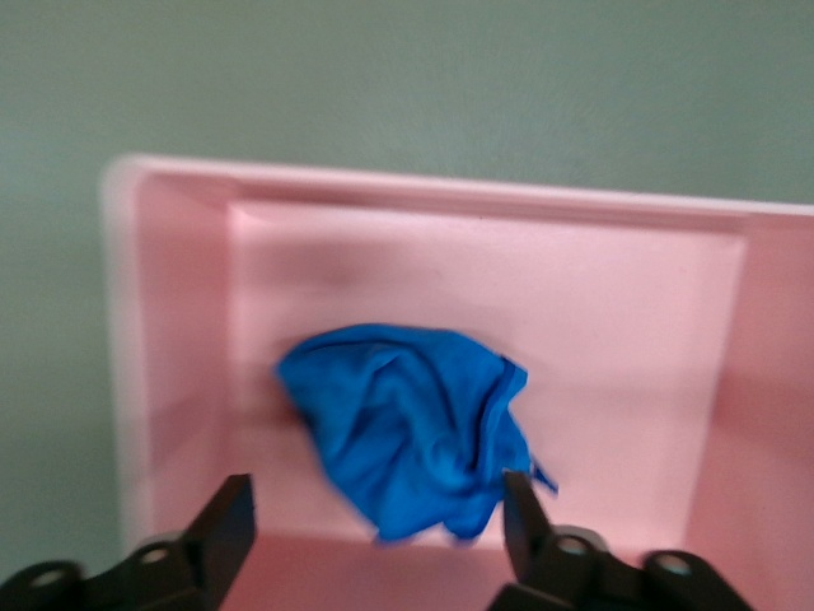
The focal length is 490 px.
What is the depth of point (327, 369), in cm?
28.3
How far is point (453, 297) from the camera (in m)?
0.302
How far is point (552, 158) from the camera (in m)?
0.282
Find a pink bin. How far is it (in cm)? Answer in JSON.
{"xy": [654, 315], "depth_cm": 30.3}
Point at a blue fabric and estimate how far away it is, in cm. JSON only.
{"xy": [416, 435], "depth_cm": 27.8}
